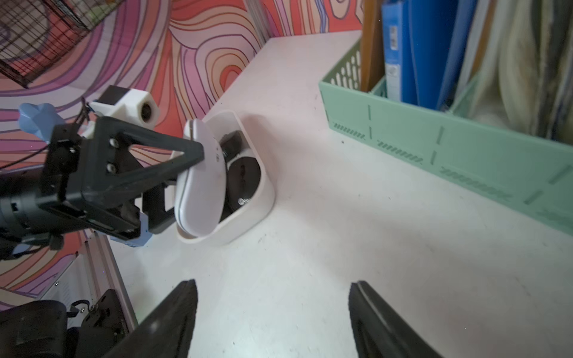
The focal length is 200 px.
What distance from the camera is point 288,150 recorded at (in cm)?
37.8

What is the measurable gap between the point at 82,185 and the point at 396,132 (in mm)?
304

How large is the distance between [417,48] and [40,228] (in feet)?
1.160

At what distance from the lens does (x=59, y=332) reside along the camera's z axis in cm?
25.1

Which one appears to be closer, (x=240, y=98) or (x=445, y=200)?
(x=445, y=200)

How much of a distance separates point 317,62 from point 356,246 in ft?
1.368

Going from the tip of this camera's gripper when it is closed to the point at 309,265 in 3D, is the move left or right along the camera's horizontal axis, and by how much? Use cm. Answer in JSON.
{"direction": "right", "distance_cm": 4.2}

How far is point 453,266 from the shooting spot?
7.98 inches

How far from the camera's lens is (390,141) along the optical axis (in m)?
0.268

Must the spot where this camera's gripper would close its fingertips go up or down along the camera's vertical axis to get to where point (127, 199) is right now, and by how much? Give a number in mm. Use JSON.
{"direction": "up", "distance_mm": 37}

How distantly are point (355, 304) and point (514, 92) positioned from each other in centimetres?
22.8

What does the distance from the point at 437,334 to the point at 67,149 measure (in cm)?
34.1

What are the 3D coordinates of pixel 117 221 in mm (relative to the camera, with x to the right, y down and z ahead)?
(-132, 33, 166)

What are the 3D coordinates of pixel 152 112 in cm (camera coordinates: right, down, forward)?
(-14.3, -7.1, 23.0)

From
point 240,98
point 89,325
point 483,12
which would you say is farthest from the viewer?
point 240,98

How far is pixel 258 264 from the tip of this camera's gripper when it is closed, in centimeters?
20.6

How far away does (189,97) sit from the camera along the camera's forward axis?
1.922 ft

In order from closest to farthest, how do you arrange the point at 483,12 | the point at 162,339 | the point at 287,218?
the point at 162,339, the point at 483,12, the point at 287,218

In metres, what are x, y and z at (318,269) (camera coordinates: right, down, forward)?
(0.053, 0.107, 0.253)

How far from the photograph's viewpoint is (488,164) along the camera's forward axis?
18.8cm

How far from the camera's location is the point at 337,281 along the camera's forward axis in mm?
238

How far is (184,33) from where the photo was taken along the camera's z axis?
1.720 feet

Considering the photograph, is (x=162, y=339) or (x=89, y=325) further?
(x=89, y=325)

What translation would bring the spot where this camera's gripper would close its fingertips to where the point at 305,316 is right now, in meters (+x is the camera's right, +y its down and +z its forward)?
(0.033, 0.099, 0.139)

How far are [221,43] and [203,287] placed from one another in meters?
0.608

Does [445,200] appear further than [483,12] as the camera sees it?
Yes

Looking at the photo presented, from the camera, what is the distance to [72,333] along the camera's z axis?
0.273 m
